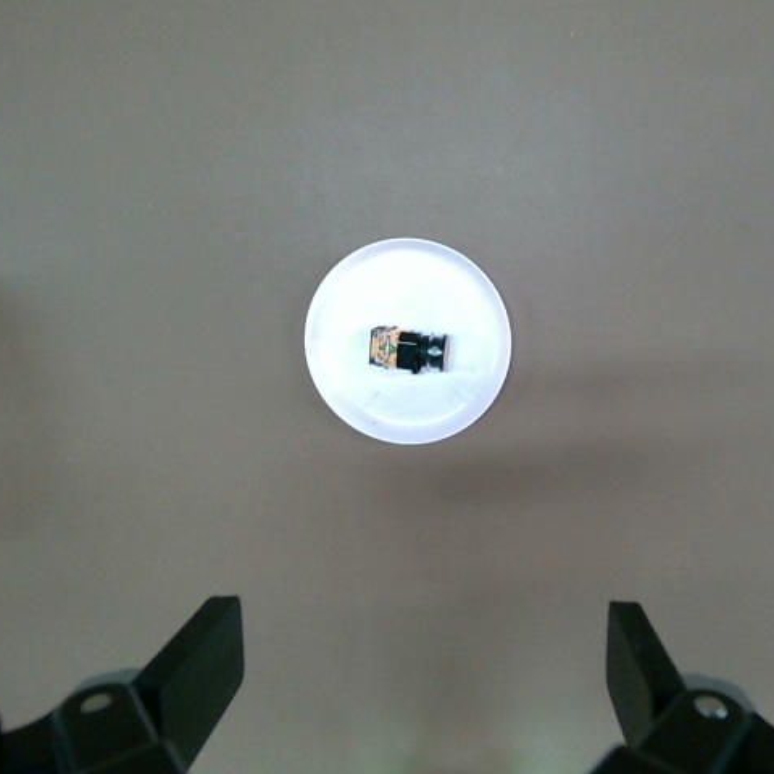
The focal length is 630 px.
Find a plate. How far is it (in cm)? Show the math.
Position in the image: (420, 286)
Edge pixels: (305, 341), (510, 341)
Size in the image = 510 − 305 = 205 px
Actual size ≈ 18.4 cm
Distance from the camera = focal length × actual size ÷ size in the image = 630 × 18.4 ÷ 205 = 56.5 cm
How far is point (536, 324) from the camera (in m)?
0.572
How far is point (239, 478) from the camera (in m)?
0.604
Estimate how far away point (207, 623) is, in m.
0.134
